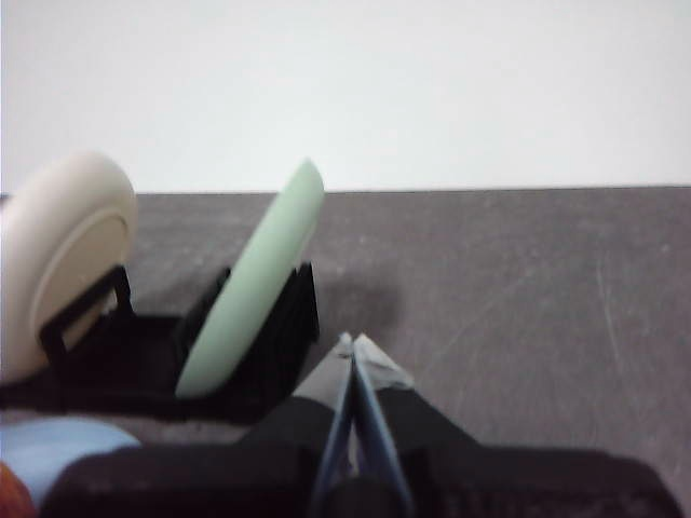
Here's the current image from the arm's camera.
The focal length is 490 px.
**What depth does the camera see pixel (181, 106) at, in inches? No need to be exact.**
roughly 31 inches

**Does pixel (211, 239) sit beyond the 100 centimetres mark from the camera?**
no

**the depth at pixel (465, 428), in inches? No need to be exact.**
roughly 14 inches

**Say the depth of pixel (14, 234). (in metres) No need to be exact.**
roughly 0.30 metres

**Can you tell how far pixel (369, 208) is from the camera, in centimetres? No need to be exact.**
roughly 73 centimetres

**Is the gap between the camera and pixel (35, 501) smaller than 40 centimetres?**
yes

